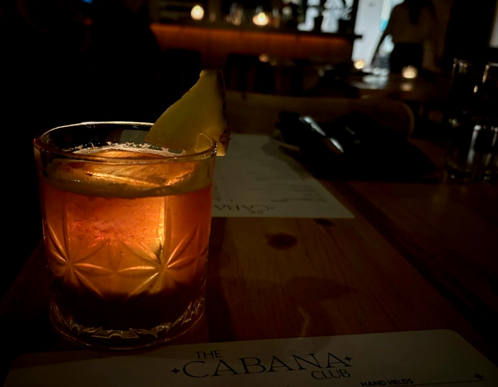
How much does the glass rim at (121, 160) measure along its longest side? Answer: about 8.5 cm
